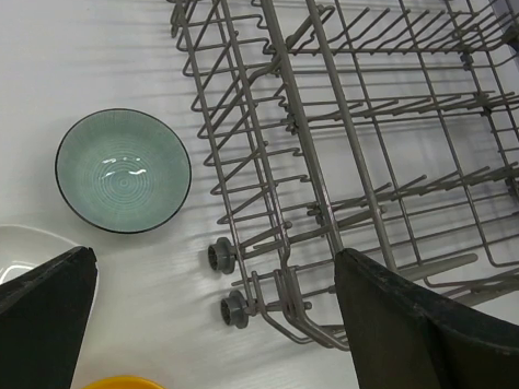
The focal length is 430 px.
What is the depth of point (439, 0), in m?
0.621
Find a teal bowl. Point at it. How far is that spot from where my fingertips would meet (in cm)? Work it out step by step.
Where the fingertips would meet: pixel (216, 254), depth ~ 14.9 cm
Teal bowl: pixel (123, 171), depth ~ 39.0 cm
Ahead = object depth - fingertip depth = 39.0 - 14.9 = 24.1 cm
Right of the fingertips ~ -9.4 cm
Down from the fingertips ~ -5.0 cm
Straight-line distance = sqrt(ahead**2 + right**2 + down**2) = sqrt(24.1**2 + (-9.4)**2 + (-5.0)**2) = 26.3 cm
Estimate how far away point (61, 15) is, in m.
0.439
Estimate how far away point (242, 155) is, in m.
0.450
